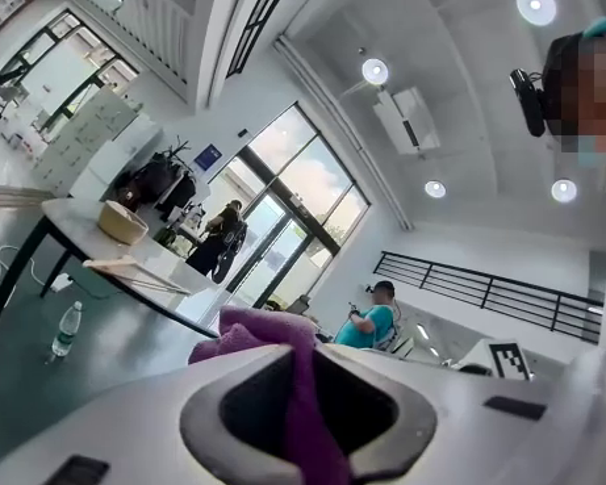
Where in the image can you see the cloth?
(310, 430)

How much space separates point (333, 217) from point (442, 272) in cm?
314.1

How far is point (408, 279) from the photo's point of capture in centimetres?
489.0

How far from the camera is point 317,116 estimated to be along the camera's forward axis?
14.087ft

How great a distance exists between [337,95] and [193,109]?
129.50 inches

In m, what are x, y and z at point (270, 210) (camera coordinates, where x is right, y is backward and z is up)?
(-0.731, -4.347, 0.707)

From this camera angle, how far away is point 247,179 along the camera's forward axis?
3.997 m

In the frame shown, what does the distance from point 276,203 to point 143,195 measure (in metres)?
2.680

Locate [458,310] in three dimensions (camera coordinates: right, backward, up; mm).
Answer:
(3369, -3543, -1464)

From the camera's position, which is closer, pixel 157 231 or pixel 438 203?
pixel 157 231

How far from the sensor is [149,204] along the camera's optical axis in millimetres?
2771

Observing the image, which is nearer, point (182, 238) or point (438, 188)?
point (182, 238)

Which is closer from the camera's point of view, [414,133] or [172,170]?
[172,170]

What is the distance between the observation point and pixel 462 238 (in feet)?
14.605

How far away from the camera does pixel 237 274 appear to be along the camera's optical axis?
407.6 cm

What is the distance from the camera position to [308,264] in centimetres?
499.7

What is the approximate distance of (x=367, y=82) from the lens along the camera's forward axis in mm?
3373

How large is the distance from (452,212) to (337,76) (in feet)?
16.185
